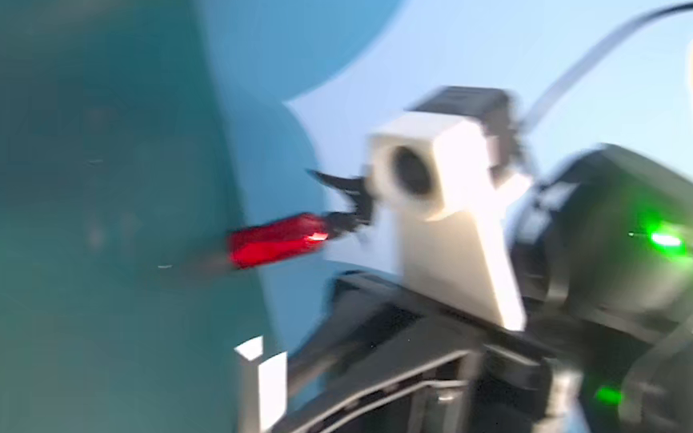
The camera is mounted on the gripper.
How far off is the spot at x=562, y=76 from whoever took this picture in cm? About 65 centimeters
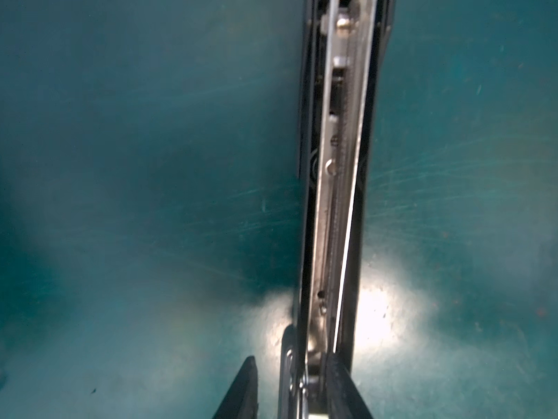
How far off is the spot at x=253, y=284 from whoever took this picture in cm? About 12 centimeters
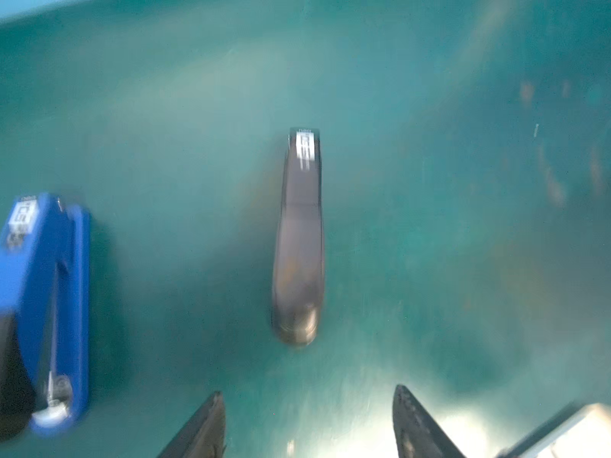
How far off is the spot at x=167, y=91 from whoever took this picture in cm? About 26 centimeters
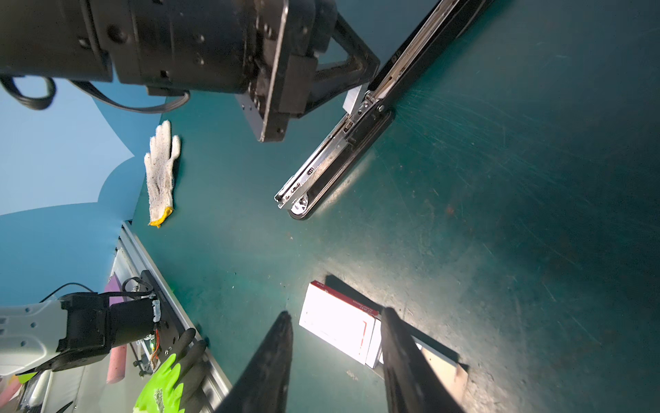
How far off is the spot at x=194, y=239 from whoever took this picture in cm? About 40 centimeters
